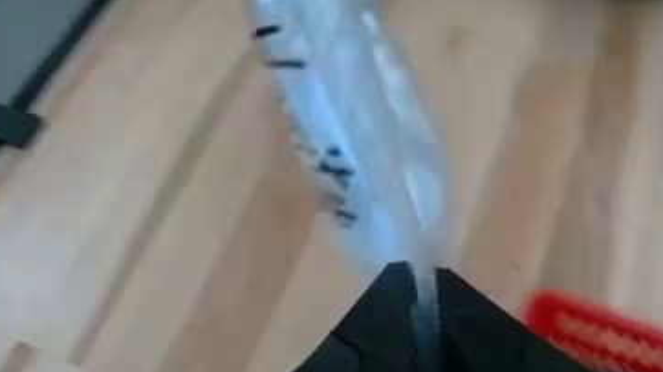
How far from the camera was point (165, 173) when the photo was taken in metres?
0.388

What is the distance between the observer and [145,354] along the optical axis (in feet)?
1.080

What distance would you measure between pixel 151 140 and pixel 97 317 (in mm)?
121

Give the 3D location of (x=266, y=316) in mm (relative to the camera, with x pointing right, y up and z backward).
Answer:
(-35, -71, -329)

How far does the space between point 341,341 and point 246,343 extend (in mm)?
263

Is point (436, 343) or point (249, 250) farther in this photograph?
point (249, 250)

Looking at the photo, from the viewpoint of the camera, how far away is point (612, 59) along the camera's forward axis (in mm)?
380

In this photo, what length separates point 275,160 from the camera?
0.380 meters

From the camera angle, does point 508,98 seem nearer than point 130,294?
No

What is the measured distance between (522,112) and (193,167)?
0.213 metres

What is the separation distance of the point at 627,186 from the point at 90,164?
337 millimetres

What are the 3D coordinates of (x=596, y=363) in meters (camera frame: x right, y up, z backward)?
(0.122, -0.082, -0.268)

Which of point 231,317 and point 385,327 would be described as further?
point 231,317

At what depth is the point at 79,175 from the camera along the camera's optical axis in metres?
0.397

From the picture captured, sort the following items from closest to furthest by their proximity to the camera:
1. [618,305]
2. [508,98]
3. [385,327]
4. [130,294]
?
1. [385,327]
2. [618,305]
3. [130,294]
4. [508,98]

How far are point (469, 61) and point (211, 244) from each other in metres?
0.207

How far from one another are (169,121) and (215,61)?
58 mm

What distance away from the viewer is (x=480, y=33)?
407mm

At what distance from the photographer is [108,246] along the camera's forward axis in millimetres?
367

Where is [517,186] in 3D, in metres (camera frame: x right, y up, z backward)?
(0.110, 0.000, -0.345)

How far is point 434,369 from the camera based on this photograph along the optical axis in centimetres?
8.6

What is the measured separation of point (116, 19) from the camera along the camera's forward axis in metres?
0.468

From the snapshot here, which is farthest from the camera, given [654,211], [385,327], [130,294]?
[130,294]
